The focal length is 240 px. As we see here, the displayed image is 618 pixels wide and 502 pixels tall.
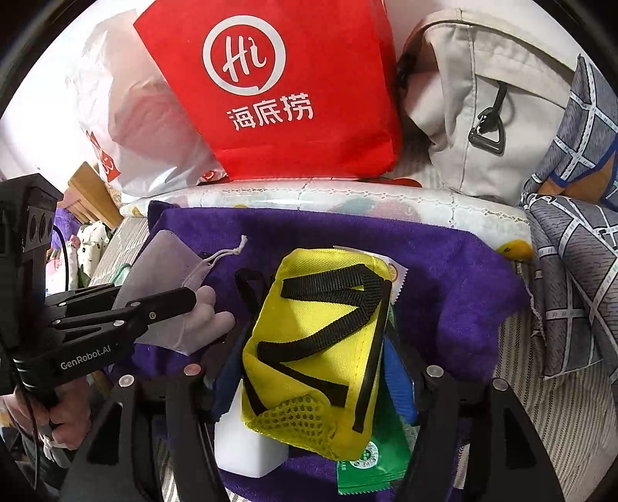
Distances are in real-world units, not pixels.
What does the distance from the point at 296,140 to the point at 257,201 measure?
0.074m

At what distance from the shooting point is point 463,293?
0.127 m

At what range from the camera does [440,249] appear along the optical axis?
146mm

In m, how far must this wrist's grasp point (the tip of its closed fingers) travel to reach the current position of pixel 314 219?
0.089

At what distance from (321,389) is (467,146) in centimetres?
21.0

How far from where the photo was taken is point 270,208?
20.0 centimetres

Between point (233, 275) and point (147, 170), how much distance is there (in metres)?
0.217

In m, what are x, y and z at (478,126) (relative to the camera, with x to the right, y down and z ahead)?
(0.136, -0.113, 0.137)

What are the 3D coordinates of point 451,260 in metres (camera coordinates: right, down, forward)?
(0.092, -0.002, 0.140)

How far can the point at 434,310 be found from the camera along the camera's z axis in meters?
0.142

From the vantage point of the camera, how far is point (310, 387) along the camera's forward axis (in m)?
0.090

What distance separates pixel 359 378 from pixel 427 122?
211 millimetres

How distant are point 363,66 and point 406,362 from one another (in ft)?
0.638

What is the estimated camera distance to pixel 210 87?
17.5 cm

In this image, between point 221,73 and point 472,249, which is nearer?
point 472,249

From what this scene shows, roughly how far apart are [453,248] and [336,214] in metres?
0.089

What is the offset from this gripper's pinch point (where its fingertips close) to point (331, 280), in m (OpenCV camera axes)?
(0.008, -0.027, 0.000)

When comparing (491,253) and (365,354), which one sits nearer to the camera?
(365,354)

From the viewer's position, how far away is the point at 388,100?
0.519ft

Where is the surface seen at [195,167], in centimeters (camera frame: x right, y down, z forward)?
(-17.1, -13.7, 29.2)

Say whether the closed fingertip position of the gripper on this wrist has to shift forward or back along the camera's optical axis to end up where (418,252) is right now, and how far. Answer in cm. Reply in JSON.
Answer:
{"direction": "forward", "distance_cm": 2.5}

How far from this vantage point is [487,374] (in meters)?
0.087

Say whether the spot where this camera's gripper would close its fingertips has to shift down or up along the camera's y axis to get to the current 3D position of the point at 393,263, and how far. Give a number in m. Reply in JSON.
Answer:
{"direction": "up", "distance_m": 0.036}

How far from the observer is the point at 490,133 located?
13.2 centimetres

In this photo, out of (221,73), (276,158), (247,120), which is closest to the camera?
(221,73)

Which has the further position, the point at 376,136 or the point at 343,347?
the point at 376,136

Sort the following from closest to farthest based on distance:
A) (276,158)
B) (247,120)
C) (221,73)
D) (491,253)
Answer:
(491,253), (221,73), (247,120), (276,158)
